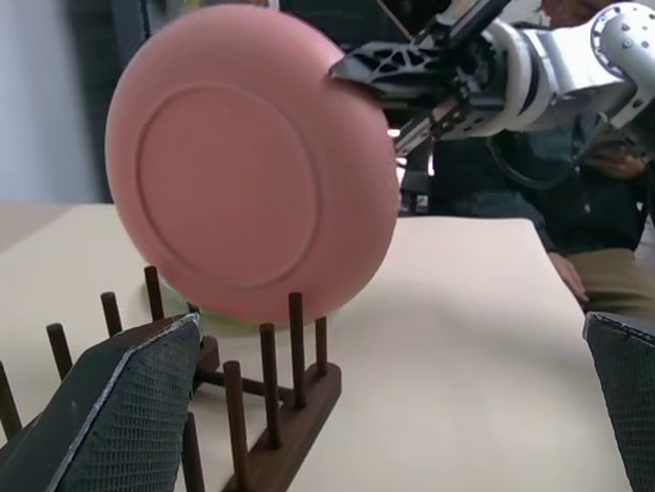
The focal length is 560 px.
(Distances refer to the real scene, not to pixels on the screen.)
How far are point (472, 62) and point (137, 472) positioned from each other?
1.024 ft

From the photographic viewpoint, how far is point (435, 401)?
0.359m

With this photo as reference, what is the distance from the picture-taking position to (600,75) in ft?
1.136

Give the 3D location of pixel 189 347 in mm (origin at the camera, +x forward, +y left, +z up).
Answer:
(98, 25, -18)

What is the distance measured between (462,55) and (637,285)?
77.5 cm

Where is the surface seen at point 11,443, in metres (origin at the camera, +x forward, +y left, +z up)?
(0.065, 0.038, -0.024)

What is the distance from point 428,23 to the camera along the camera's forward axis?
0.337 m

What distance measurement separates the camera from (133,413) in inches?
2.84

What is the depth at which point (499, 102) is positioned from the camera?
33.6 cm

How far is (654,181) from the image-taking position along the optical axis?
1.337ft

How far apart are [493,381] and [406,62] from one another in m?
0.217

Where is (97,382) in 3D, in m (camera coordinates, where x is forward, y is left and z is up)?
(0.070, 0.029, -0.017)

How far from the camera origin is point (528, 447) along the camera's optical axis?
31.7 cm

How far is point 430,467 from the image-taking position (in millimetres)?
305

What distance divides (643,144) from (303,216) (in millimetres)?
239

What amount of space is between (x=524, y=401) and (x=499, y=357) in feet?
0.166

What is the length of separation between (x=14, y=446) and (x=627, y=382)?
0.287ft

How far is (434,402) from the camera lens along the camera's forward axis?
358 millimetres
